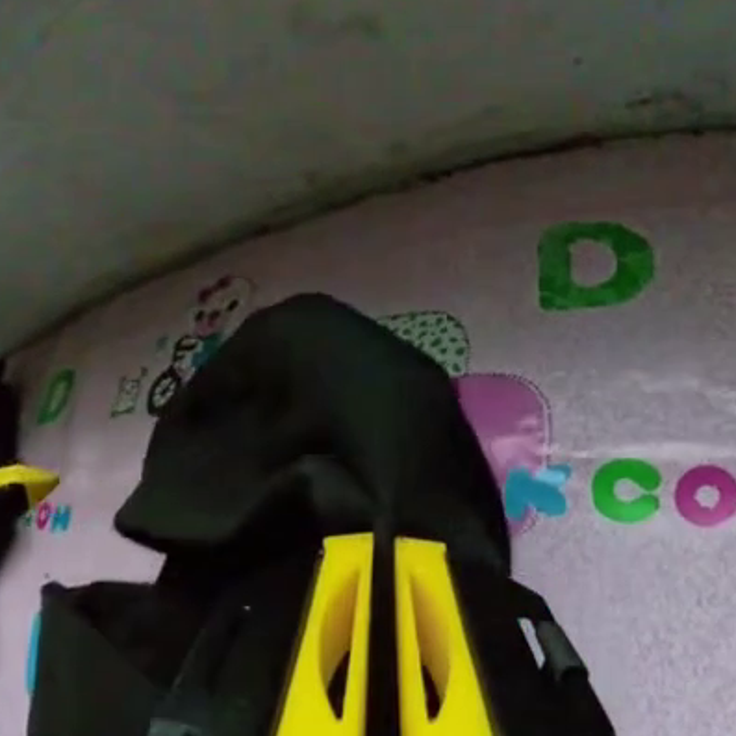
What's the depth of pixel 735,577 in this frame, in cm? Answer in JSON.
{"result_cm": 24.8}
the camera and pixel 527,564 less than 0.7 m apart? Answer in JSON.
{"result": true}
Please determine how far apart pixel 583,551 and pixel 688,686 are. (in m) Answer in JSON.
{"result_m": 0.108}
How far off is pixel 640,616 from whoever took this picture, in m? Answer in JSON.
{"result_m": 0.261}
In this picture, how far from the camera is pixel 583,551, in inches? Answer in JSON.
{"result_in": 11.8}
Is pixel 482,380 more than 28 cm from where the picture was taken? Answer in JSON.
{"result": true}
